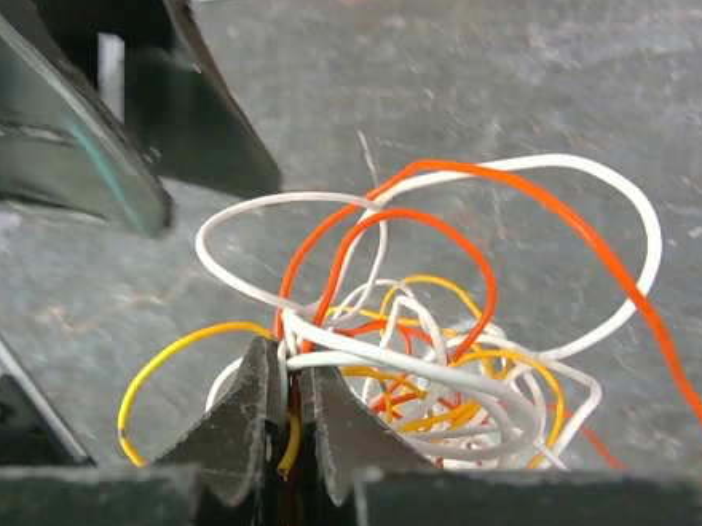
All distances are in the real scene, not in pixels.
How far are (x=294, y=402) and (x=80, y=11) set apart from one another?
18.0cm

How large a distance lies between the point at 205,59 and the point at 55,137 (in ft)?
0.243

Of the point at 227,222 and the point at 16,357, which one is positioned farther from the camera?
the point at 16,357

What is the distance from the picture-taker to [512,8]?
0.443 m

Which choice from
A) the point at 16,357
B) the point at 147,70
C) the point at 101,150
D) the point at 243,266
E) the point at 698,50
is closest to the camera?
the point at 101,150

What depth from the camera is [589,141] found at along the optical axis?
38.6cm

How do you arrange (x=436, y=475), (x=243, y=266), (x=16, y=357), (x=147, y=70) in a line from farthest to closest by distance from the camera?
(x=16, y=357)
(x=243, y=266)
(x=147, y=70)
(x=436, y=475)

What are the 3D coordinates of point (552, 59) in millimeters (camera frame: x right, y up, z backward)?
(129, 131, -415)

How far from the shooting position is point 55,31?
0.683 feet

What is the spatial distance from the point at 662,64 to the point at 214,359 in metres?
0.352

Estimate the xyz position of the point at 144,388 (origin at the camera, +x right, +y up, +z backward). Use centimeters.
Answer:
(-16.6, -10.0, -48.5)

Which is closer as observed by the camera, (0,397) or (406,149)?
(406,149)

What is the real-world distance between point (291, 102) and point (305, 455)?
461 millimetres

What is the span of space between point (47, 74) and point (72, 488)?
16.0 centimetres

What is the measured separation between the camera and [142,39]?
0.750ft

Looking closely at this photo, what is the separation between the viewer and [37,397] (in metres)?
0.538

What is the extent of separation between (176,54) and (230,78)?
34.8 centimetres

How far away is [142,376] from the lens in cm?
47.4

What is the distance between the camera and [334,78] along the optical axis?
499 millimetres

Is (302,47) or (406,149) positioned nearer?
(406,149)

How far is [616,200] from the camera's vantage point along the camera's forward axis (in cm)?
36.7

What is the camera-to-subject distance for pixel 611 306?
0.349 m

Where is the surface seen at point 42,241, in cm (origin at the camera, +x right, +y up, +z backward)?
(-31.6, 2.2, -61.3)
